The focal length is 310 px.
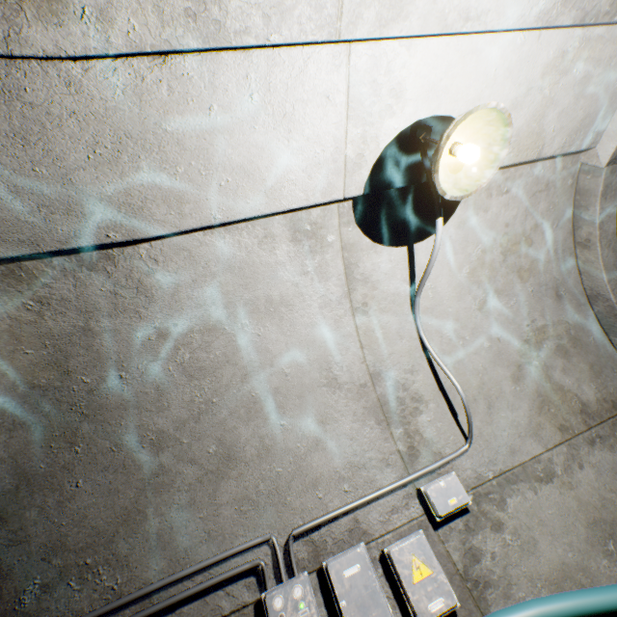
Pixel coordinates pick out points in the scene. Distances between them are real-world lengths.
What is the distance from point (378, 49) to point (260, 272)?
1.45 metres

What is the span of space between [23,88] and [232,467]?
7.65 feet

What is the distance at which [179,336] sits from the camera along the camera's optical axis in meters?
2.17

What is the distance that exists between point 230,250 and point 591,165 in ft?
10.8

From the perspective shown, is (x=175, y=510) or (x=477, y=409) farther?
(x=477, y=409)

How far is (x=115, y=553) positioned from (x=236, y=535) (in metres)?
0.74

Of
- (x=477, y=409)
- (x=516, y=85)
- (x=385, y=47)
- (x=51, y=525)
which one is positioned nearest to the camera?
(x=385, y=47)

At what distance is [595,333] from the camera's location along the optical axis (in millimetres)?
3078

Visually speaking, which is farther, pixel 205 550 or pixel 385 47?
pixel 205 550

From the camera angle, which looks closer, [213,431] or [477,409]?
[213,431]

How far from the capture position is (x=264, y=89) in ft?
5.14

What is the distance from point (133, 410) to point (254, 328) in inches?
38.5

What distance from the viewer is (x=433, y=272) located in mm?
2701

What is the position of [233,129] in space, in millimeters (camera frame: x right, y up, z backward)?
(-394, 942, -1625)

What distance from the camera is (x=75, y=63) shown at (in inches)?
50.1

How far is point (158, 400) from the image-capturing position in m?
2.15

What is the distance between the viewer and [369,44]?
1614 millimetres

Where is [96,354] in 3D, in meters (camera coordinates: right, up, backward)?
(-1.38, -0.30, -2.02)

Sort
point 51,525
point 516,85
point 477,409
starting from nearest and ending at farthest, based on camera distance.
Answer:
1. point 51,525
2. point 516,85
3. point 477,409

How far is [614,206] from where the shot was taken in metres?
2.92

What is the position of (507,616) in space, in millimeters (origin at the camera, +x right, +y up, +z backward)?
(1156, -1789, -1792)

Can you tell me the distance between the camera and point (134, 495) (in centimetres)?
204

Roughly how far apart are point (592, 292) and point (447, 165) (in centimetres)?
249
